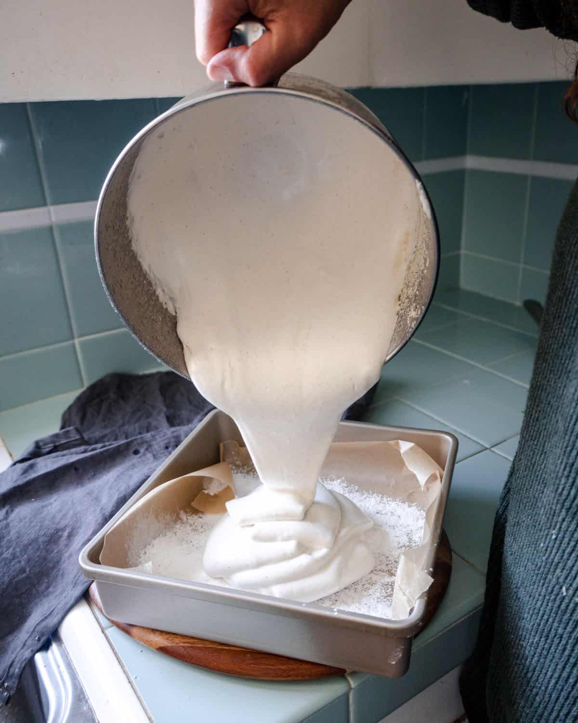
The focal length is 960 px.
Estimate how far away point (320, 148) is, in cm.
58.4
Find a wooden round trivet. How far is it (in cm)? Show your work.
Location: (258, 659)
Edges: (117, 627), (440, 601)
Size in the image = √((440 - 117)² + (627 - 601)²) = 324 px
Real size ≈ 20.7 cm
Distance from the camera = focal length · real size / size in the image = 960 · 20.7 / 324 = 61.3 cm
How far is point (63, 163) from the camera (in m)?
0.88
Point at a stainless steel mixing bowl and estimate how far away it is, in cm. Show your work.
Location: (141, 287)
Edges: (98, 249), (424, 189)
Size in the image = √((424 - 98)² + (249 - 189)²) = 331 px
Real size ≈ 20.2 cm
Distance from the camera = focal length · real size / size in the image = 960 · 20.2 / 331 = 58.6 cm
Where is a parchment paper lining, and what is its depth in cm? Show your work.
Location: (238, 481)
Edges: (123, 515), (438, 495)
Size in the image = √((438 - 123)² + (515 - 495)²) = 316 px
Real size ≈ 24.6 cm
Distance from the camera = focal length · real size / size in the image = 960 · 24.6 / 316 = 74.7 cm
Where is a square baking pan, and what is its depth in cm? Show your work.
Location: (264, 609)
Edges: (85, 575), (432, 572)
Size in the image = √((432 - 85)² + (575 - 572)²) = 347 px
Real size ≈ 21.7 cm
Distance from the camera = focal length · real size / size in the image = 960 · 21.7 / 347 = 60.0 cm
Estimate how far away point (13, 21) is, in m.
0.67
